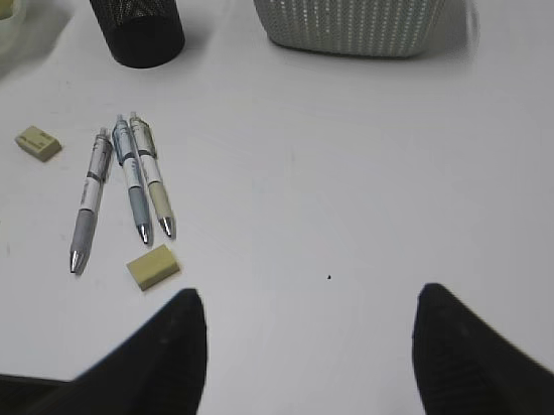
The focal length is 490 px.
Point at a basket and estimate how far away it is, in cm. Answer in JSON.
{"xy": [347, 24], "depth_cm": 45.0}
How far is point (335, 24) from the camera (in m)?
0.45
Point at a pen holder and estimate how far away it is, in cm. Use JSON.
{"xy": [140, 30], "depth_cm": 44.9}
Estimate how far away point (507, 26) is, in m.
0.51
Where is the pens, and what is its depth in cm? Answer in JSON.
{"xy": [133, 183], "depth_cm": 39.2}
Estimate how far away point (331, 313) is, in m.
0.34
